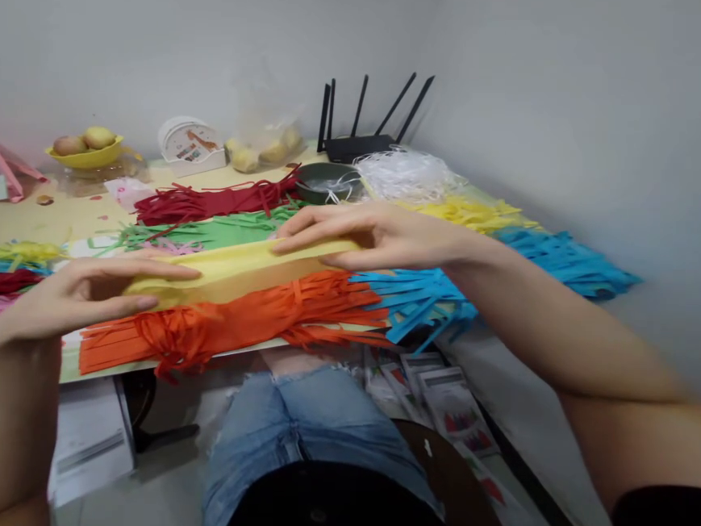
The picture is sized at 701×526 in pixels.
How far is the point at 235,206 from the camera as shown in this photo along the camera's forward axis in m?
0.566

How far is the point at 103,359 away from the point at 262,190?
0.568m

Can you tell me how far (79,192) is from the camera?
1.620 feet

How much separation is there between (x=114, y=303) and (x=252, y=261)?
10.5 cm

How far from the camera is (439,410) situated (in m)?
1.096

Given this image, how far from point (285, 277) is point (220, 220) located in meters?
0.402

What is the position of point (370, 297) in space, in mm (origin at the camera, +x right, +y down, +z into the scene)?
(29, 76, 475)

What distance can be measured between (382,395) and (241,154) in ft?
4.076

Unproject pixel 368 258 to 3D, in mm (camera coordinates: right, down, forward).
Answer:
(11, -5, 194)

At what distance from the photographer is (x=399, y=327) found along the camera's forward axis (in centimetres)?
45.9

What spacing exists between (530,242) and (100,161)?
3.068ft

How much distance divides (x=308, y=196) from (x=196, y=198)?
27.5 cm

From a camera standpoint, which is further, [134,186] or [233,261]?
[134,186]

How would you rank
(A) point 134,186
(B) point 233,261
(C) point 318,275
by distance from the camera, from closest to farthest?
(B) point 233,261
(C) point 318,275
(A) point 134,186

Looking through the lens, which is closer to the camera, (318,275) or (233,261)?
(233,261)

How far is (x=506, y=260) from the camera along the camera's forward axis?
23.3 cm

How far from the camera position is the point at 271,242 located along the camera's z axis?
0.203 meters

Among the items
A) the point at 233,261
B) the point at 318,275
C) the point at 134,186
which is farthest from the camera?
the point at 134,186

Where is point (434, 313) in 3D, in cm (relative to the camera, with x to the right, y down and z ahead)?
(12.3, 10.7, 49.7)

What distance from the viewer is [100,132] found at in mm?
454

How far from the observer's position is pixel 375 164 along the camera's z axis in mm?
700

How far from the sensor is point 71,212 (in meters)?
0.449
